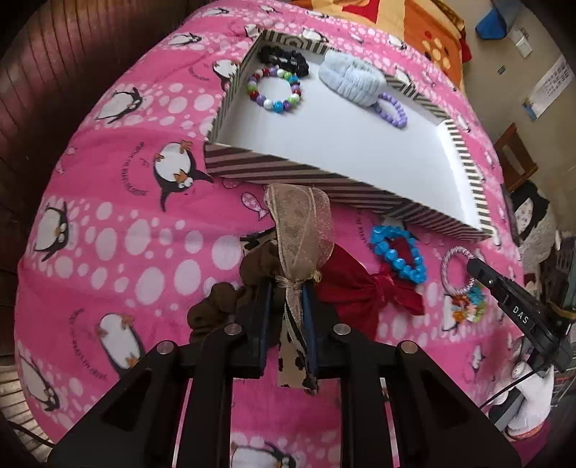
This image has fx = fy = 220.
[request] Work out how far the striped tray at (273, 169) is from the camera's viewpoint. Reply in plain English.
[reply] The depth of the striped tray at (273, 169) is 5.3 inches.
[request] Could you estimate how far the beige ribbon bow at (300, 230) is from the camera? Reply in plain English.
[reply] The distance between the camera and the beige ribbon bow at (300, 230) comes out to 4.5 inches.
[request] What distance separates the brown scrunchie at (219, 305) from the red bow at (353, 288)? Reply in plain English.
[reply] The real-world distance between the brown scrunchie at (219, 305) and the red bow at (353, 288) is approximately 3.4 inches.
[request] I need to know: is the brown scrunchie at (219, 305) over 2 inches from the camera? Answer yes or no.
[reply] Yes
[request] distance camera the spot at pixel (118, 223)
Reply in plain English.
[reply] The spot at pixel (118, 223) sits 4.7 inches from the camera.
